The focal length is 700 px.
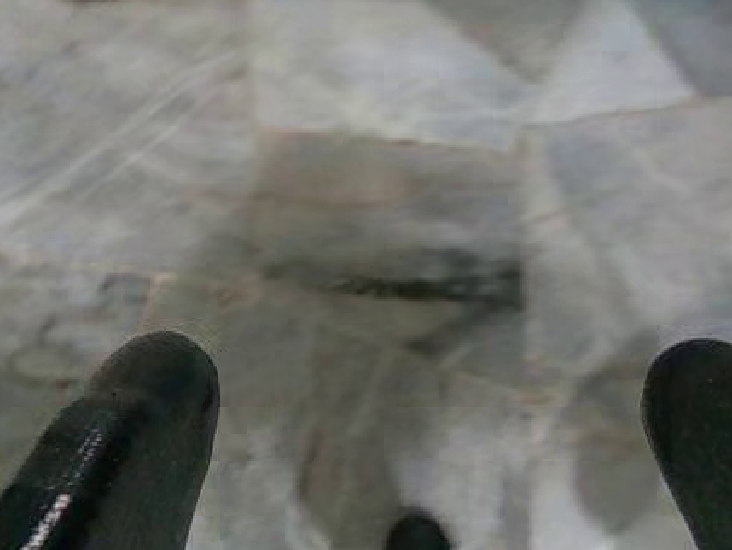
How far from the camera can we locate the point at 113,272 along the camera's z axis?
28.56 inches

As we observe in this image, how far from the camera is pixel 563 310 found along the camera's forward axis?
68.0 centimetres

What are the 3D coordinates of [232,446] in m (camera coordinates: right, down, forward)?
(-0.129, 0.167, 0.671)

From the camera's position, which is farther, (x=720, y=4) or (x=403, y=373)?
(x=720, y=4)

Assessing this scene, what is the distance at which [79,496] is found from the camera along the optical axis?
62 millimetres

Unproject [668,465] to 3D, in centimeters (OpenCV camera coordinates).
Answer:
(4.3, 2.7, 9.5)

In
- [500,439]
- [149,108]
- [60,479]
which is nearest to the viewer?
[60,479]

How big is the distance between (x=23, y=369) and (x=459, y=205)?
0.472 meters

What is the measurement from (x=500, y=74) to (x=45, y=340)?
0.554m

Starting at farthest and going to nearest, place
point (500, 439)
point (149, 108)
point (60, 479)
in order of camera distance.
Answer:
1. point (149, 108)
2. point (500, 439)
3. point (60, 479)

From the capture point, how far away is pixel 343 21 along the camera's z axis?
806 millimetres

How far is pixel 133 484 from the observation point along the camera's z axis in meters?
0.069

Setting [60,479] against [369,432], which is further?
[369,432]

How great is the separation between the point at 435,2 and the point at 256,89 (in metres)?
0.226

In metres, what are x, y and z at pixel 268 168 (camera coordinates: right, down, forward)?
(-0.103, -0.112, 0.752)

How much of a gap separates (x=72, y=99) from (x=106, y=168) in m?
0.102

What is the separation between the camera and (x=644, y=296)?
0.682m

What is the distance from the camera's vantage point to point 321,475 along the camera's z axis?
659 mm

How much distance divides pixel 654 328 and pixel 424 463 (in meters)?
0.262

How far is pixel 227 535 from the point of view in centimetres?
65.0

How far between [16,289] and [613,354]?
609mm

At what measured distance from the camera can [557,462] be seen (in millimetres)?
648

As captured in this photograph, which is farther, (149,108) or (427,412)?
(149,108)
